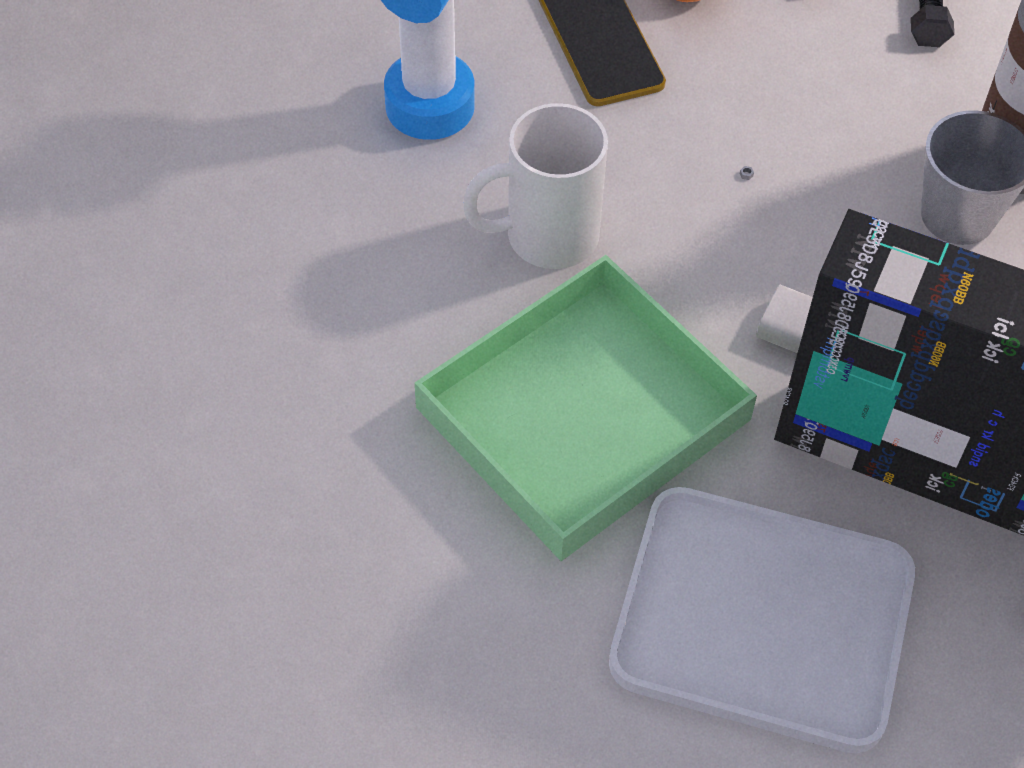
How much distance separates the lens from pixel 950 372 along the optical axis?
106.4 cm

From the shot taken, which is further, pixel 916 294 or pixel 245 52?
pixel 245 52

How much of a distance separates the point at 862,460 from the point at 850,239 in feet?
0.63

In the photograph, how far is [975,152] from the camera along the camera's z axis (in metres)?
1.31

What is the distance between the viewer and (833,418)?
115.6 centimetres

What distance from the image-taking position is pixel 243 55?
140.8cm

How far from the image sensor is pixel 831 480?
1191 millimetres

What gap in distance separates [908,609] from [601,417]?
0.826 ft

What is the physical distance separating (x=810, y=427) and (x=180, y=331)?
0.46m

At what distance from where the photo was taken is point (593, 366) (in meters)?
1.24

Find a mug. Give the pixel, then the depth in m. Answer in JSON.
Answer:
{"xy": [547, 202], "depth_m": 1.225}

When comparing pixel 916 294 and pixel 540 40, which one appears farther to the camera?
pixel 540 40

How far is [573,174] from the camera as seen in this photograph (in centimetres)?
120.3

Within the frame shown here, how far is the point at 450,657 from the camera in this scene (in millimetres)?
1114

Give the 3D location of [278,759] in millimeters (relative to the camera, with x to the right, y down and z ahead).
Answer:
(-148, 238, 1074)

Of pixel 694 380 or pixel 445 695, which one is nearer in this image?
pixel 445 695

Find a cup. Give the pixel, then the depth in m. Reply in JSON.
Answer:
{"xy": [972, 164], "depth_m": 1.316}

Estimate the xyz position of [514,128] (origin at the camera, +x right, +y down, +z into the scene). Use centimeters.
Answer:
(0.2, -18.5, 122.6)

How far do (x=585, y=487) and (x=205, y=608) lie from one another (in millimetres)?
272
